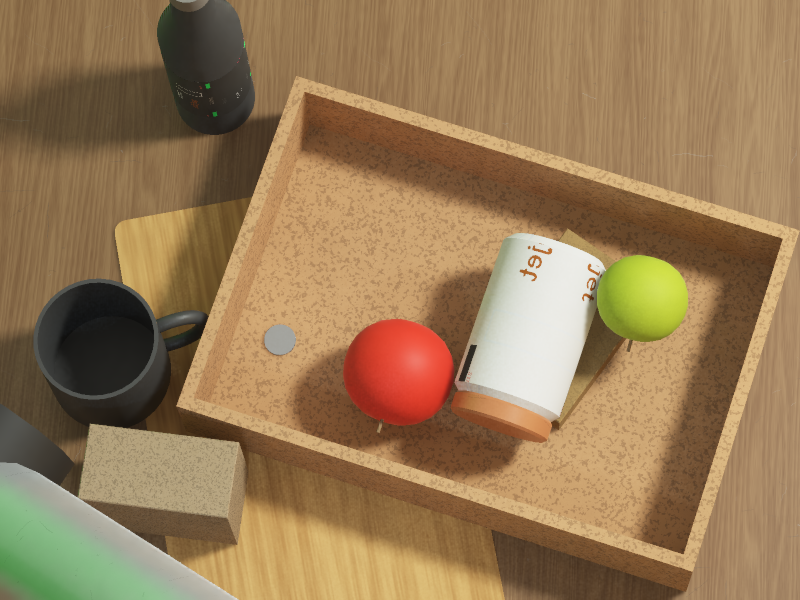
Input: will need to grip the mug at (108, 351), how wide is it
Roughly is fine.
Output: About 0.1 m
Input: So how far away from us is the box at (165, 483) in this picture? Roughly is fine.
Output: About 2.2 m
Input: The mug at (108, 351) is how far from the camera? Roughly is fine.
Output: About 2.3 m
